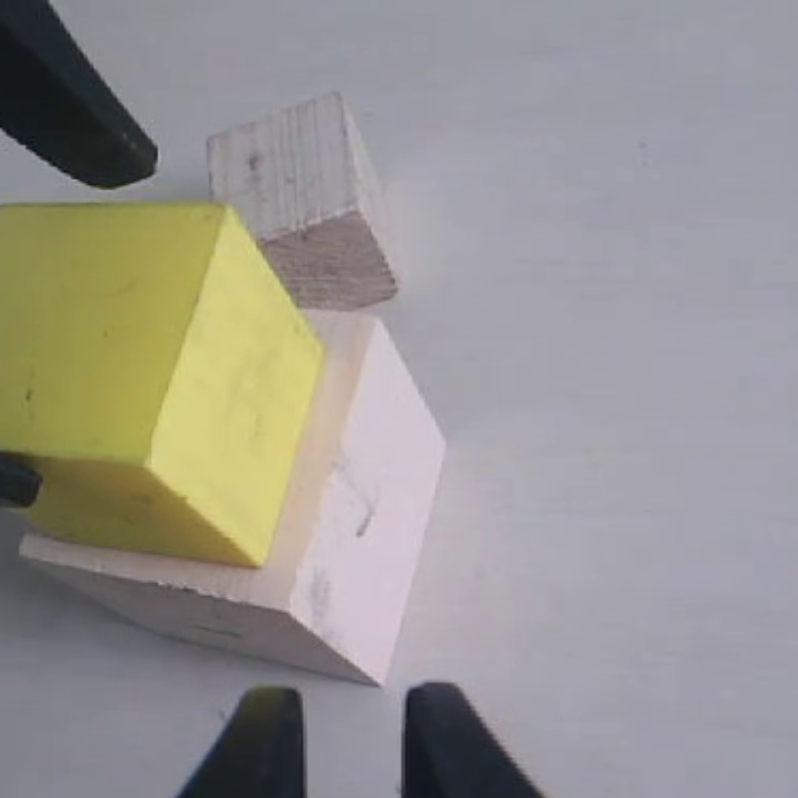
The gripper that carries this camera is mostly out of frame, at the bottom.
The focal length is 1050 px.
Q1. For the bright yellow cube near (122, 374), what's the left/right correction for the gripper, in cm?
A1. Left: 4.4 cm.

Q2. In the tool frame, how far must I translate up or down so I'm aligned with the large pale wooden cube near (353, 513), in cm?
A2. Down: 3.1 cm.

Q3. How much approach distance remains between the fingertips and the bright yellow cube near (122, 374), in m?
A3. About 0.102 m.

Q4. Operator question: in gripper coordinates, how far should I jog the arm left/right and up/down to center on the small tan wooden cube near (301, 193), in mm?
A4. Left: 11 mm; up: 40 mm.

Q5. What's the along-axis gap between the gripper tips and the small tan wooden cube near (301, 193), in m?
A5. About 0.243 m.

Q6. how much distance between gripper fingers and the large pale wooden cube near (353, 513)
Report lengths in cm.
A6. About 15.3 cm.

